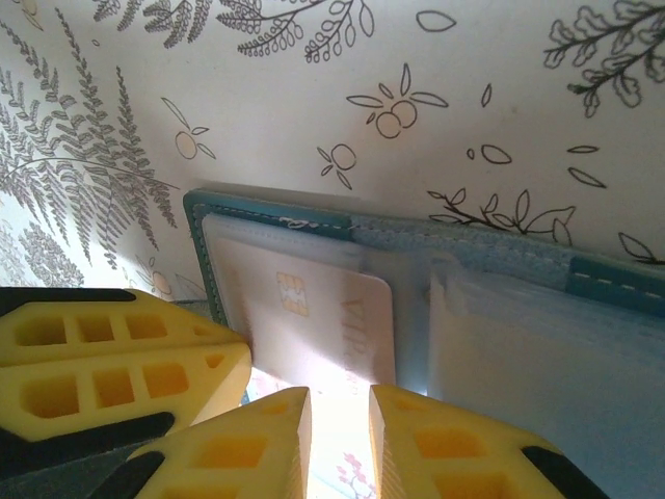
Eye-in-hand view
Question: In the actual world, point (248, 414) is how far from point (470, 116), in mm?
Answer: 66

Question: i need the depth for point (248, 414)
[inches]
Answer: 3.0

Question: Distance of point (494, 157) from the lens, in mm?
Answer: 69

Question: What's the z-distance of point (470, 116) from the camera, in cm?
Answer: 6.8

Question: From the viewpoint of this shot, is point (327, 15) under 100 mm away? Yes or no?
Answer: Yes.

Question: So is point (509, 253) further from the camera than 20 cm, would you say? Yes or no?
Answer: No.

